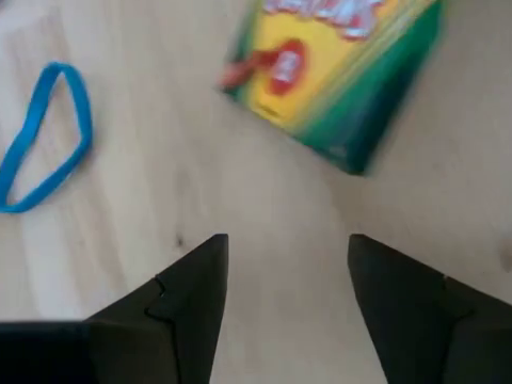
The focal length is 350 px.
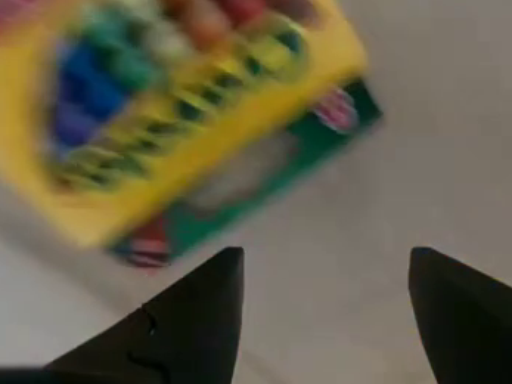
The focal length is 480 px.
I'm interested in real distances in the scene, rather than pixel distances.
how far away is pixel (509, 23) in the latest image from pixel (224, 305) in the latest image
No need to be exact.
They're about 9 cm apart.
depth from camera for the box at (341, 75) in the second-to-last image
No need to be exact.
Approximately 10 cm.
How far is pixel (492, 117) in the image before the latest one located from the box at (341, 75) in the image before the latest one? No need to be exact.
I'd say 6 cm.
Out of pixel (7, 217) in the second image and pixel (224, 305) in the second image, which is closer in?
Pixel (224, 305) in the second image is the nearer one.
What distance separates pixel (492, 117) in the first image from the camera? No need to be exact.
About 12 cm.
